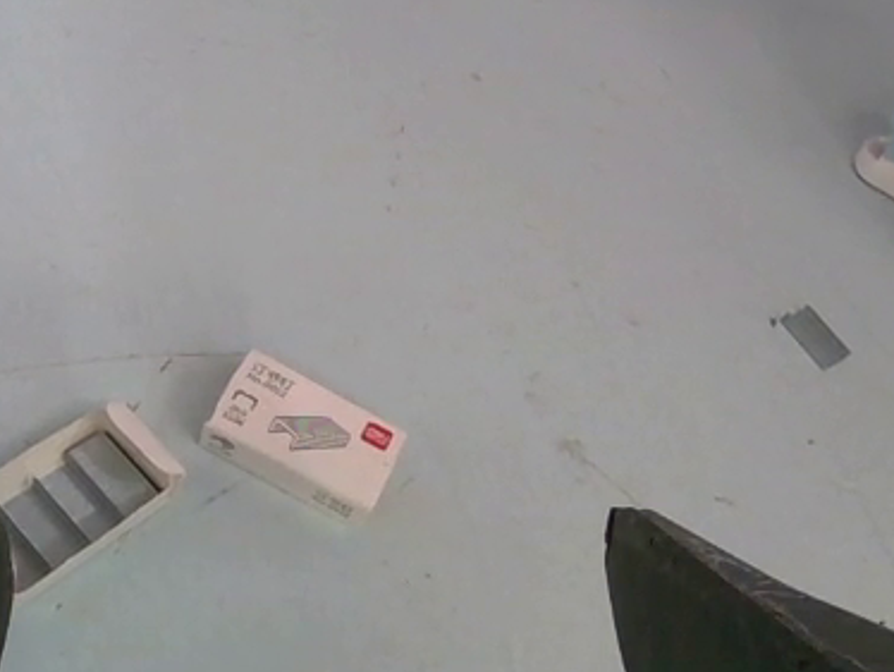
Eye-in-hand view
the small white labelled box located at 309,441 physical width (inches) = 1.2
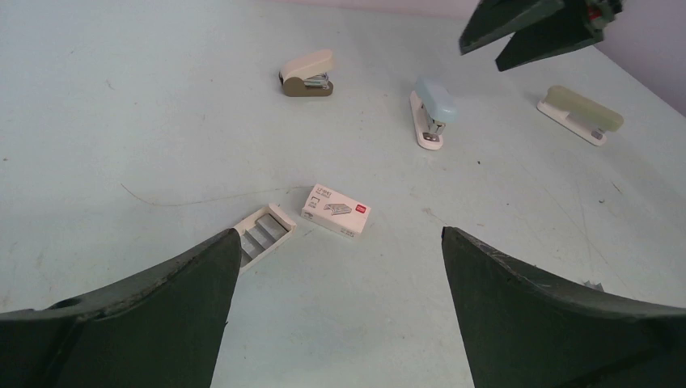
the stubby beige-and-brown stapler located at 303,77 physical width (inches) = 2.3
